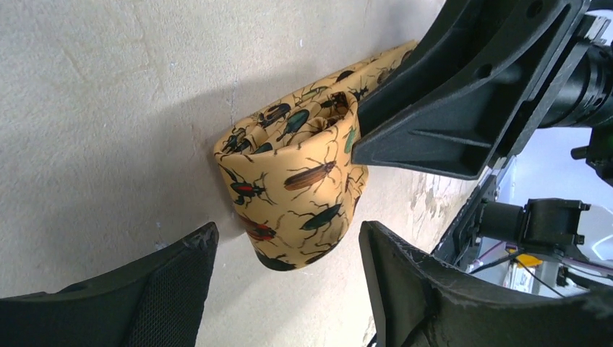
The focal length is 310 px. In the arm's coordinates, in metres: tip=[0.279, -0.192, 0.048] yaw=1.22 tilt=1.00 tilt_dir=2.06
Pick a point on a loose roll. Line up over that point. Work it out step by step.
Loose roll: pixel (296, 187)
Going straight down, the gripper lands at: (292, 228)
Offset right in the picture ≈ -0.003 m
Offset up in the picture ≈ 0.021 m
Picture right, in the arm's axes = (cos(yaw), sin(yaw)) = (cos(1.22), sin(1.22)) = (0.344, 0.939)
Picture up, in the arm's axes = (-sin(yaw), cos(yaw)) = (-0.939, 0.344)
Move = offset right * picture right + offset up * picture up = -0.003 * (0.344, 0.939) + 0.021 * (-0.939, 0.344) = (-0.021, 0.004) m
Target = tip + move = (0.279, -0.192) + (-0.021, 0.004) = (0.258, -0.188) m
Distance to move = sqrt((-0.021)^2 + 0.004^2) = 0.021 m
Already lined up (within 0.02 m)? 0.021 >= 0.02, so no
